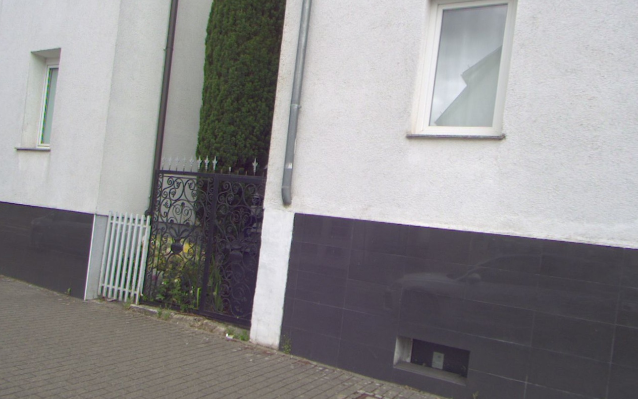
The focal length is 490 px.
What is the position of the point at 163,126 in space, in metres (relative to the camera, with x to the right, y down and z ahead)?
(-2.35, -1.05, 7.57)

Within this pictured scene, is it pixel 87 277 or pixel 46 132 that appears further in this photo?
pixel 46 132

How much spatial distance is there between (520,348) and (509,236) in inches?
36.8

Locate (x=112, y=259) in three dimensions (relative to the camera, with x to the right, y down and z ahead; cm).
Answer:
(-293, 82, 695)

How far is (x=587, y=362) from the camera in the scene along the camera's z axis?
3846 mm

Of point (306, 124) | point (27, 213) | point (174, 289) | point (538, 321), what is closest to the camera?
point (538, 321)

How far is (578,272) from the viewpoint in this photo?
394cm

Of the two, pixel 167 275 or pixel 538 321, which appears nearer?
pixel 538 321

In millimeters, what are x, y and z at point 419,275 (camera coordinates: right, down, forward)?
(957, 698, 4572)

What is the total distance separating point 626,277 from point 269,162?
442 cm

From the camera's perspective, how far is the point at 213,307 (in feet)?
20.8

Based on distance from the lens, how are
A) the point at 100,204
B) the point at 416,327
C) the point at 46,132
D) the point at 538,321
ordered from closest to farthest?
1. the point at 538,321
2. the point at 416,327
3. the point at 100,204
4. the point at 46,132

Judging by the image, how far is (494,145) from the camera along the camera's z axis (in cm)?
444

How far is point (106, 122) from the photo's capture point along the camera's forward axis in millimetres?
6910

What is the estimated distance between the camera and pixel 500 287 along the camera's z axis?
424 centimetres

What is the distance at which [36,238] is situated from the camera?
7.44 m

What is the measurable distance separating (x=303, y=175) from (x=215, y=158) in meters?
1.51

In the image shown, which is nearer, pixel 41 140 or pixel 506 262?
pixel 506 262

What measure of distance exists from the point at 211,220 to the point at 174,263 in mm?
734

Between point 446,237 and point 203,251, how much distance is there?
4.08 metres

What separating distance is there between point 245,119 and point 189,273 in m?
2.10

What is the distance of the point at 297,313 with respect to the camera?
5191mm

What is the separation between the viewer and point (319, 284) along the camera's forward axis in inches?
201
